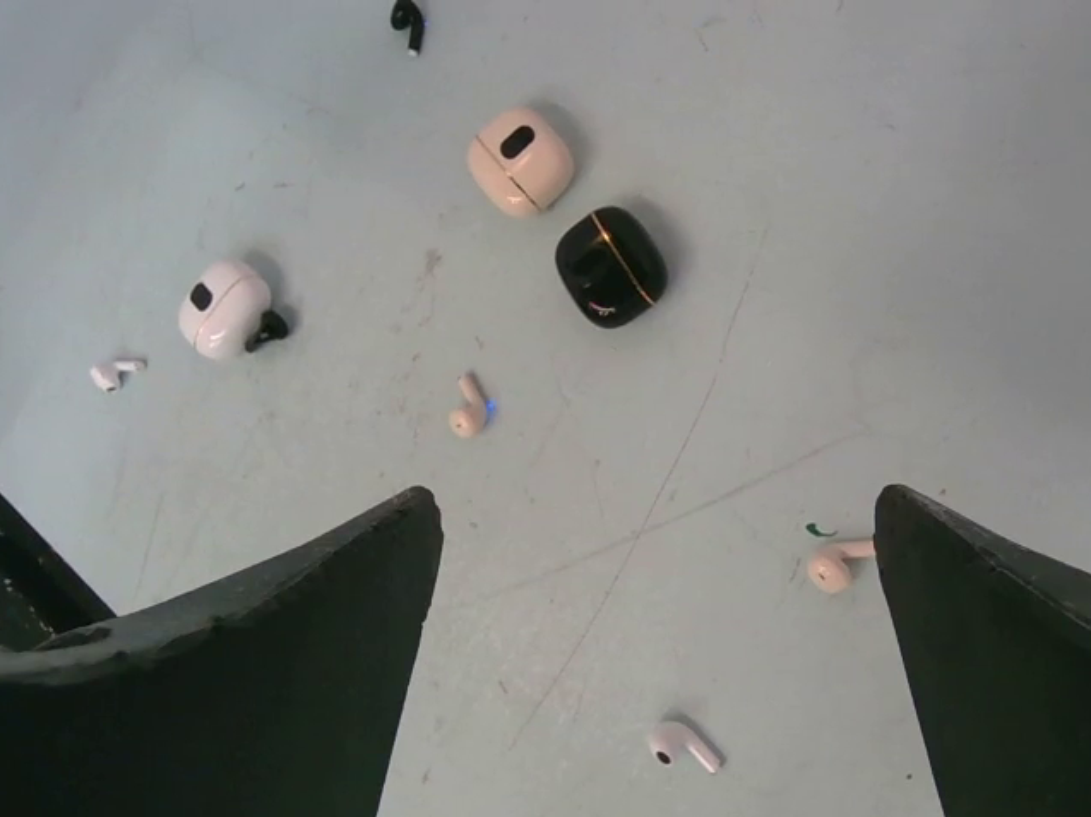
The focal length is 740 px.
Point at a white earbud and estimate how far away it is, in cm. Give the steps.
Location: (682, 745)
Edges: (651, 731), (721, 767)
Size in pixels = sqrt((721 - 651)^2 + (767 - 731)^2) = 79 px
Actual size ≈ 3.2 cm
Depth = focal length * actual size / size in pixels = 740 * 3.2 / 79 = 30.0 cm
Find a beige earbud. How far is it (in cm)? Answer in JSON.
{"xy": [468, 411], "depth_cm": 35.3}
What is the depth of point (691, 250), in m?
0.34
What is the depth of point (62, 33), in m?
0.52
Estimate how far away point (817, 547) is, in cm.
30.3
